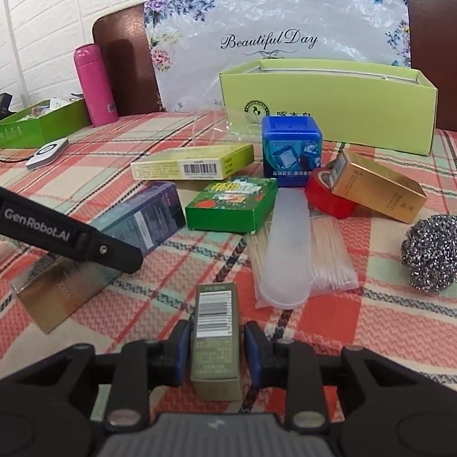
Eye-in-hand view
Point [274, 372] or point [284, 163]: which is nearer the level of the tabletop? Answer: Point [284, 163]
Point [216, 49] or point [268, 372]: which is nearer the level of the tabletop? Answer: Point [268, 372]
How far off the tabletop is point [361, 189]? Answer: 2.8 centimetres
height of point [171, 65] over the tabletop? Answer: 9.4 centimetres
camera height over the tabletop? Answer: 14.6 centimetres
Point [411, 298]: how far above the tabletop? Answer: 0.0 centimetres
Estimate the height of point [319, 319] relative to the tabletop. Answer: 0.0 centimetres
